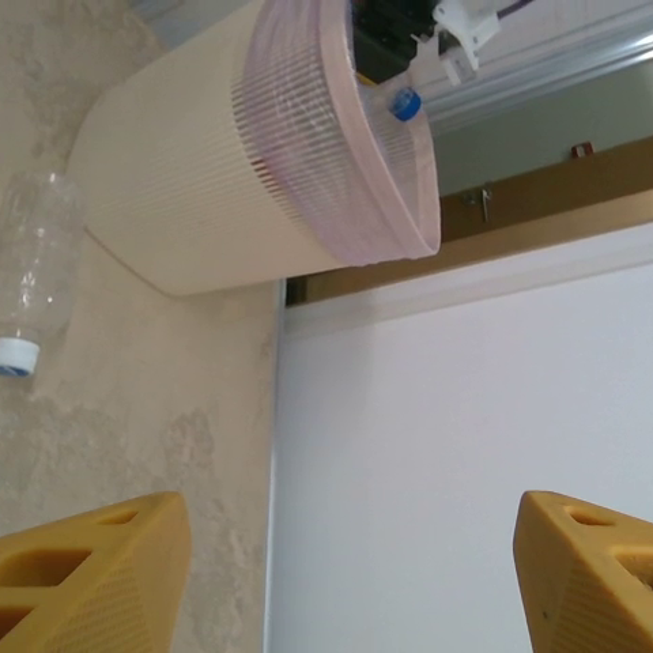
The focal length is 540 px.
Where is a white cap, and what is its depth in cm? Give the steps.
Position in the image: (12, 354)
Endpoints: (10, 375), (17, 339)
Span in the image = √((17 − 10)² + (375 − 339)²) = 37 px
True span ≈ 2.6 cm
Depth = focal length × true span / span in the image = 540 × 2.6 / 37 = 37.9 cm
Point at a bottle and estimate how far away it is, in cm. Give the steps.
Position in the image: (23, 305)
Endpoints: (13, 376), (43, 173)
Span in the image = √((43 − 13)² + (376 − 173)²) = 205 px
True span ≈ 16.1 cm
Depth = focal length × true span / span in the image = 540 × 16.1 / 205 = 42.4 cm
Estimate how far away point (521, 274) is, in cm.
79.6
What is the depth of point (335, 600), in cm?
70.6
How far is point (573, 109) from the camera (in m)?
2.596
